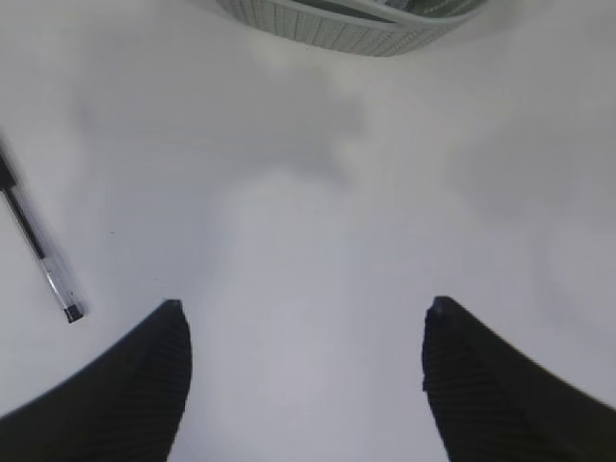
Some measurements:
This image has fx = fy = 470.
To reach the basket near (369, 28), the pen near (56, 278) would have to move horizontally in the image, toward the right.
Vertical direction of the basket near (369, 28) from the pen near (56, 278) in the frame: up
